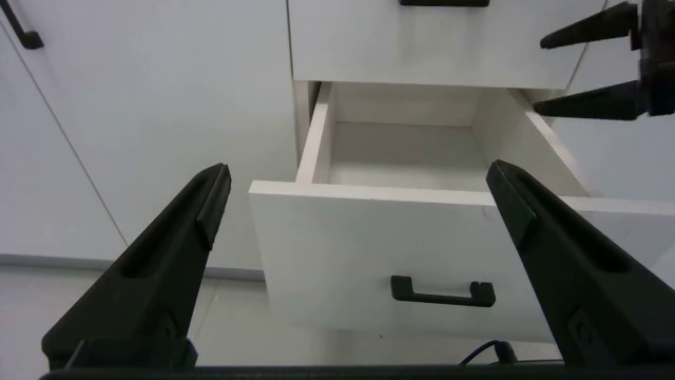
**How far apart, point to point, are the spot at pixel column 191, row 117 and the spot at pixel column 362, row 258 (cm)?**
Best guess: 38.3 cm.

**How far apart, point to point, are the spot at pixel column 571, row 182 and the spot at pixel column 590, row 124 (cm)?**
Best guess: 17.8 cm.

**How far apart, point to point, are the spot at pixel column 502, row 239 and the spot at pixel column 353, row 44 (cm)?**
Best guess: 31.2 cm.

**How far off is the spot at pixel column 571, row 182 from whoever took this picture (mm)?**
It's roughly 399 mm from the lens.

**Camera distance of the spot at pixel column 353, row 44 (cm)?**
Estimated at 45.9 cm.

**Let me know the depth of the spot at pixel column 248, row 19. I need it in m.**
0.450 m.

